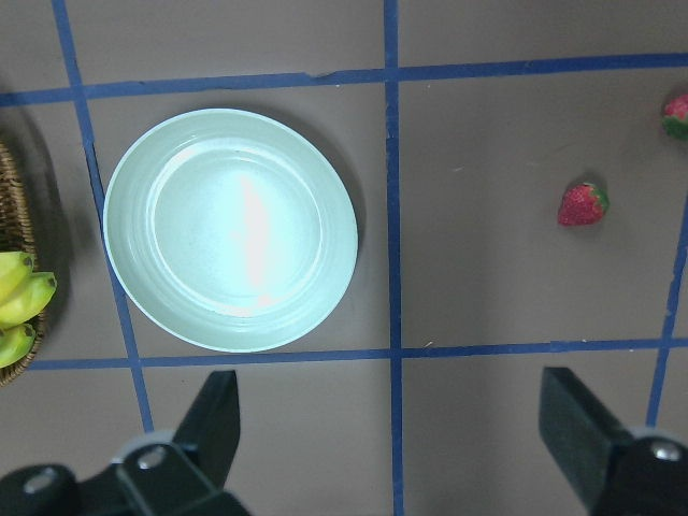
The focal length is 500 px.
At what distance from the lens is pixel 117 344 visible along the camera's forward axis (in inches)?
17.91

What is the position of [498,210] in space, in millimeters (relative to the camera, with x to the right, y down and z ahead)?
(118, -38, 409)

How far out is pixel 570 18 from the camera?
1.186ft

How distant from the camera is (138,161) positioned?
38.1cm

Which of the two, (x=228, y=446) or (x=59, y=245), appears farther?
(x=59, y=245)

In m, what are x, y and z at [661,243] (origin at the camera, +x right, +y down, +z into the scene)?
(0.257, -0.011, 0.416)

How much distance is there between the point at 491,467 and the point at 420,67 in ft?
1.241

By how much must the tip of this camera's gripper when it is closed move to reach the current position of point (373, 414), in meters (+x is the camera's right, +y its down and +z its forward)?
(0.008, 0.111, 0.316)

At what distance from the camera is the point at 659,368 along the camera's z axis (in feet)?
1.488

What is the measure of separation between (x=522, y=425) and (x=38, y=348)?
0.455 metres

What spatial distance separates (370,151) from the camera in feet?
1.293

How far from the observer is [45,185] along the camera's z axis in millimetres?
407

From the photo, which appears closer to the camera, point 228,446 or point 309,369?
point 228,446

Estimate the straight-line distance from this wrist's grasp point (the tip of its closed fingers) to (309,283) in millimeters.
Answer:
266

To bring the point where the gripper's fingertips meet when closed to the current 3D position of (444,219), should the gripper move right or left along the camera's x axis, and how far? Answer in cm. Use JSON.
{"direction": "right", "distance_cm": 6.4}

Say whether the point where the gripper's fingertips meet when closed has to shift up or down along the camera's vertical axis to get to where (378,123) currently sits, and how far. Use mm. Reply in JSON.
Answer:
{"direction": "up", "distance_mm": 141}

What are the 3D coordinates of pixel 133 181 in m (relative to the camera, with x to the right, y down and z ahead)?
(-0.169, -0.058, 0.388)

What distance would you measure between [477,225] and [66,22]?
34.8 centimetres

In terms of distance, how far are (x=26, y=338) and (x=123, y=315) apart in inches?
2.98

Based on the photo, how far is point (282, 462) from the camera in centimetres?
49.7

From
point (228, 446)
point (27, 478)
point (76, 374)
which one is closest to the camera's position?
point (27, 478)

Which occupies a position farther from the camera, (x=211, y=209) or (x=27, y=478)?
(x=211, y=209)

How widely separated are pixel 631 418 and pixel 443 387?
18.2cm

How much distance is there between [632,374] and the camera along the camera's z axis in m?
0.457

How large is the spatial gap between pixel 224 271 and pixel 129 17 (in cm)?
20.3

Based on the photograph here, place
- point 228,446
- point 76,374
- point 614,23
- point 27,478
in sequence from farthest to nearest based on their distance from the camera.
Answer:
point 76,374, point 614,23, point 228,446, point 27,478

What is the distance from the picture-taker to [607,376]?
0.458 metres
